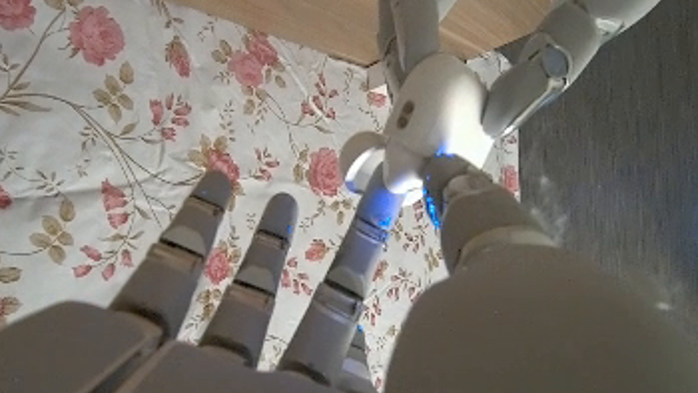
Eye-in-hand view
Estimate depth: the spot at [334, 250].
Options: 78.5 centimeters | 45.0 centimeters | 137.0 centimeters

78.5 centimeters

How far off is the spot at [334, 250] from the spot at [98, 206]?
Options: 37.9 centimeters | 122.8 centimeters | 68.2 centimeters | 21.1 centimeters

37.9 centimeters

camera to the spot at [46, 94] distance pls
Options: 53.2 centimeters | 8.3 centimeters | 15.4 centimeters | 28.6 centimeters

53.2 centimeters

Judging from the image, how far is the spot at [46, 94] from the spot at [24, 210]?
Options: 12.9 centimeters | 7.0 centimeters

12.9 centimeters

Taking depth into account, what's the distance between the spot at [14, 148] and the spot at [4, 294]?
Options: 23.8 centimeters | 15.3 centimeters

15.3 centimeters

